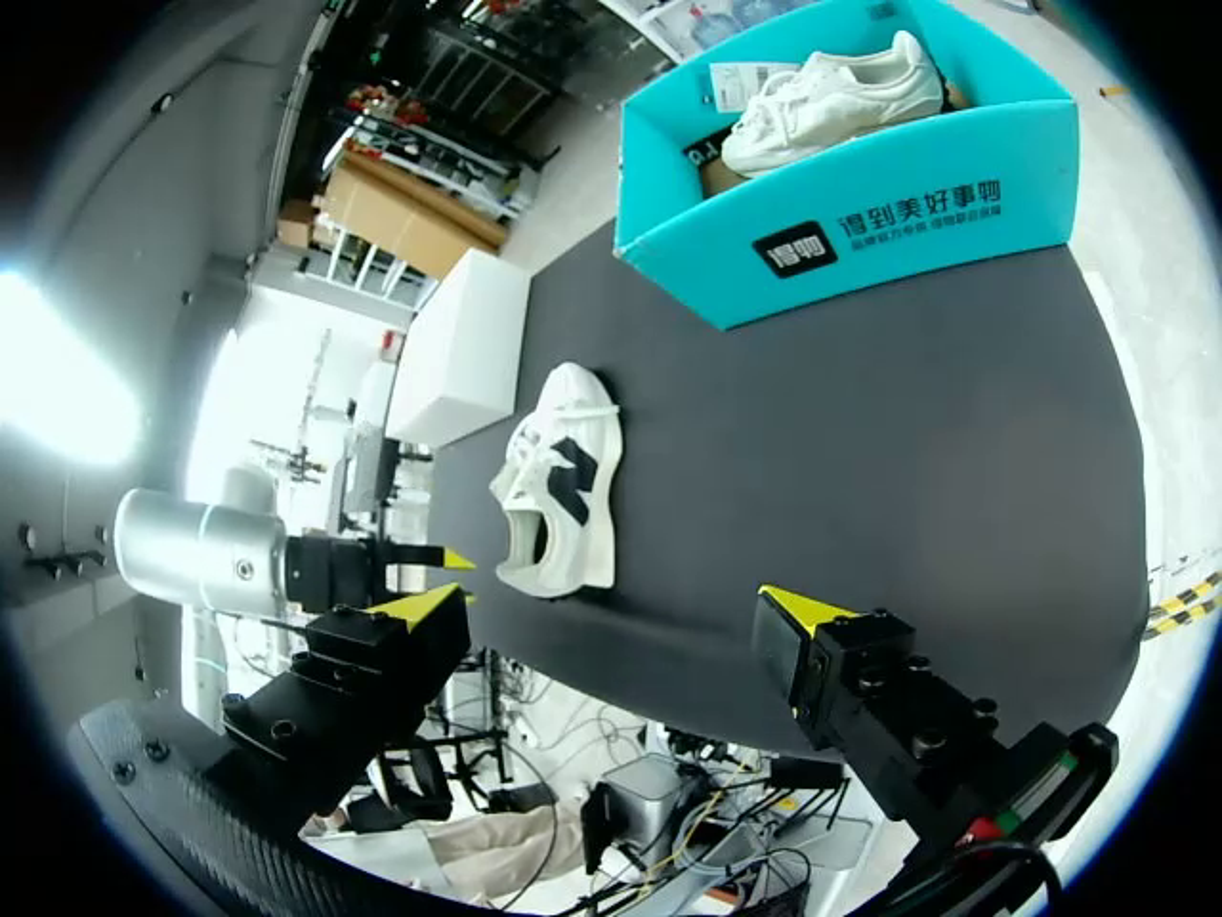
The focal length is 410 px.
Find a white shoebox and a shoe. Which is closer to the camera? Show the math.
White shoebox: at (455, 381), depth ≈ 60.7 cm
Shoe: at (548, 488), depth ≈ 42.7 cm
Comparison: 42.7 < 60.7
Closer: shoe
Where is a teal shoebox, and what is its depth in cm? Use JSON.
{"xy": [905, 230], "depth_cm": 20.9}
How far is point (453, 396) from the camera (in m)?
0.602
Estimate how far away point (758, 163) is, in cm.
33.7
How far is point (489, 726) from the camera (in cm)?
173.7
